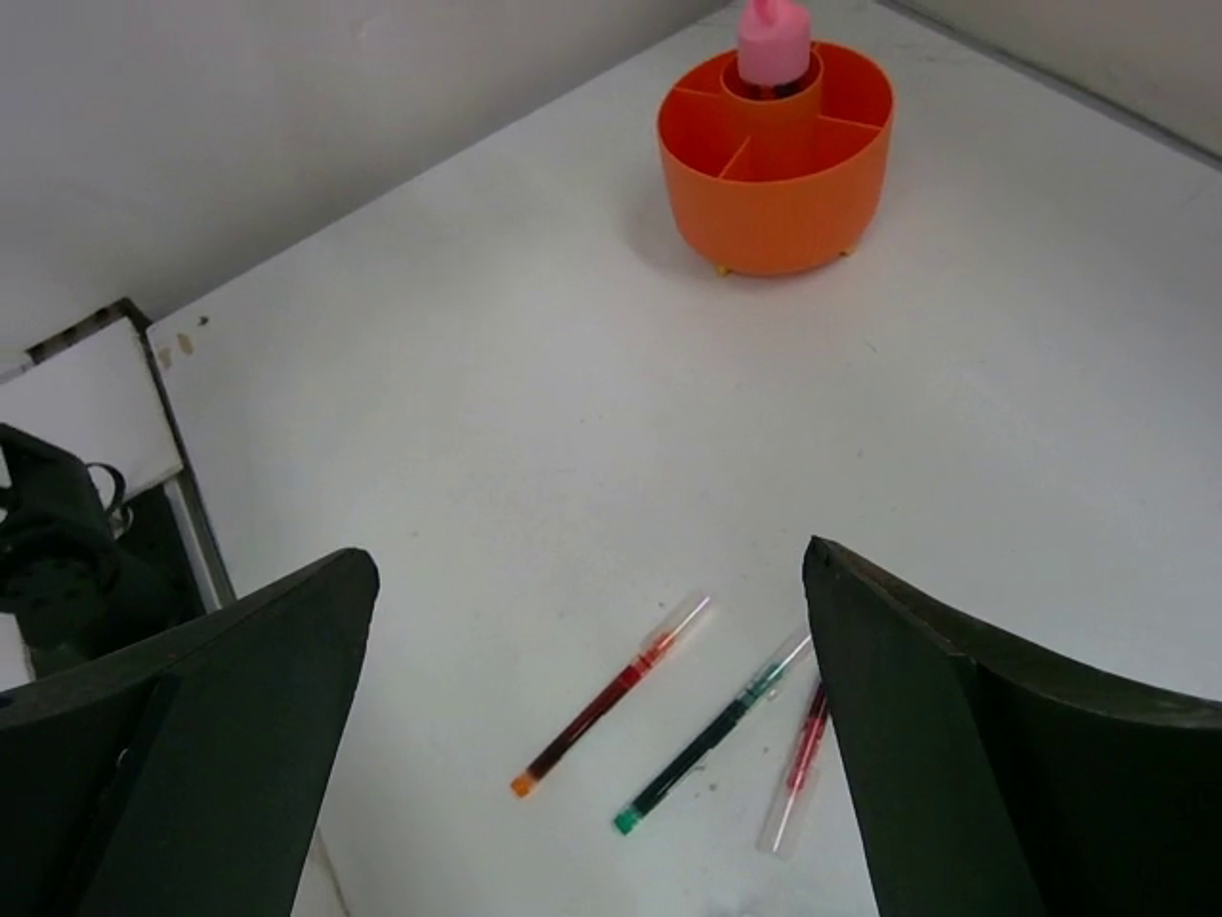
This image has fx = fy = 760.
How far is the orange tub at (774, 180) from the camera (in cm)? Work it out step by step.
Physical span ≈ 13.6 cm
Edges: (665, 173), (887, 148)
Apparent span = √((887 - 665)² + (173 - 148)²) = 223 px
Depth = focal length × physical span / apparent span = 760 × 13.6 / 223 = 46.3 cm
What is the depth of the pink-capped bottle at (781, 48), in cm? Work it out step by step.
Physical span ≈ 4.1 cm
Edges: (737, 48), (810, 48)
Apparent span = 810 - 737 = 73 px
Depth = focal length × physical span / apparent span = 760 × 4.1 / 73 = 42.7 cm
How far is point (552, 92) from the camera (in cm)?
72.1
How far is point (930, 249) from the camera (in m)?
0.52
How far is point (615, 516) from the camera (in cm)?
45.4
